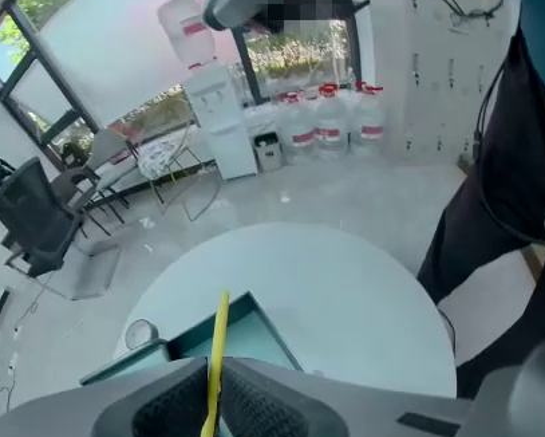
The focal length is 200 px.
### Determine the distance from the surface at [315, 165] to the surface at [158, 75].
~1.82 m

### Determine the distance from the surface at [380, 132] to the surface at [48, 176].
~3.99 m

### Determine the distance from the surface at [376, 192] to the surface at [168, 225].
~1.70 m

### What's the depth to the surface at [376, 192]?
~1.55 m

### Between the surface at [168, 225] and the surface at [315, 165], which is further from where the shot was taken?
The surface at [315, 165]

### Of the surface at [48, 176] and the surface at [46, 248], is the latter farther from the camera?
Nope

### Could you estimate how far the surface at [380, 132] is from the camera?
~1.69 m

